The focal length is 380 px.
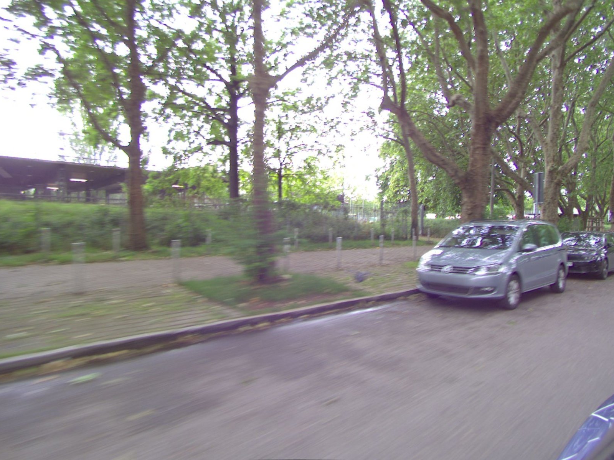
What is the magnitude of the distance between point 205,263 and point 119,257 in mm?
2706

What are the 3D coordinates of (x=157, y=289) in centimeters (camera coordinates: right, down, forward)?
(-289, 110, 730)

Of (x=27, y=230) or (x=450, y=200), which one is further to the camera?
(x=450, y=200)

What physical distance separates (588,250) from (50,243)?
1669cm

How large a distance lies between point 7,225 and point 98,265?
5456 millimetres

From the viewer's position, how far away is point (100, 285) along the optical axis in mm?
7411

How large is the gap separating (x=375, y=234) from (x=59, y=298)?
18.2m

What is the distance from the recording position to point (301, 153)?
102 ft

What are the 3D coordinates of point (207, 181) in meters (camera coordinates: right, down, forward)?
(-8.05, -3.78, 30.44)

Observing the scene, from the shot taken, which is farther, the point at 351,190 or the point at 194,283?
the point at 351,190

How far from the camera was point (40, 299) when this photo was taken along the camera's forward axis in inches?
241

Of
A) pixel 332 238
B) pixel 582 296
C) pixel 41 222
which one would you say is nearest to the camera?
pixel 582 296

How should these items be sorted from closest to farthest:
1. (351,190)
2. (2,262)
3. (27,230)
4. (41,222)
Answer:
1. (2,262)
2. (27,230)
3. (41,222)
4. (351,190)

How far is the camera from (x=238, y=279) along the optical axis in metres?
7.70

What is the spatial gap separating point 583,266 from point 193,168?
22998 mm

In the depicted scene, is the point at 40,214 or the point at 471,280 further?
the point at 40,214

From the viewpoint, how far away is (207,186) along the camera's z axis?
28.7 m

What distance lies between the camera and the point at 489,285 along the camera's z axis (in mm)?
6911

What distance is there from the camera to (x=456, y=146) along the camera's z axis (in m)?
36.4

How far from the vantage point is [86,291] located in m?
6.93

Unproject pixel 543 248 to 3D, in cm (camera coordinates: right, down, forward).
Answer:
(500, 37, 819)

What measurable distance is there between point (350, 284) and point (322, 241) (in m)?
9.19

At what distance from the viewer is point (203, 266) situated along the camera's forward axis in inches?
407
